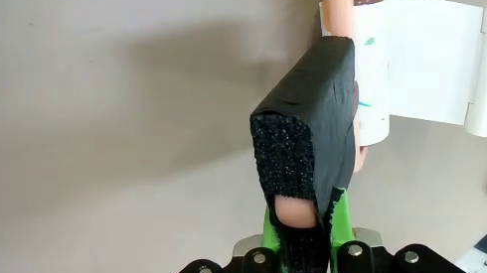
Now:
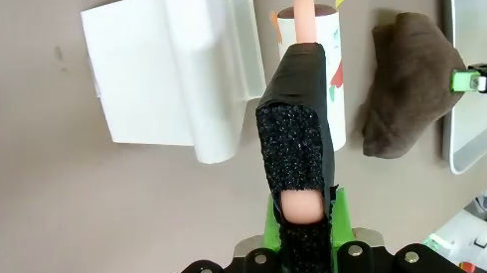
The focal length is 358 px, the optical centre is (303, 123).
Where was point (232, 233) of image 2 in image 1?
[390, 216]
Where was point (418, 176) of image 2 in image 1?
[476, 198]
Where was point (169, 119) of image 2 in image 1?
[446, 101]
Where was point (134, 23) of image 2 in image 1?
[444, 21]
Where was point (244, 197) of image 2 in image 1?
[408, 184]
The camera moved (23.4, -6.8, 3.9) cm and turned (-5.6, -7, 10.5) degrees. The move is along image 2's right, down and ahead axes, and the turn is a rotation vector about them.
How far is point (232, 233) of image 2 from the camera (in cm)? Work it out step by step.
In image 1: (390, 216)
Lens distortion: too large to triangulate
Estimated depth ≈ 34.6 cm
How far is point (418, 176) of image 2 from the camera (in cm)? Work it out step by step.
In image 1: (476, 198)
Lens distortion: too large to triangulate
Estimated depth ≈ 53.6 cm
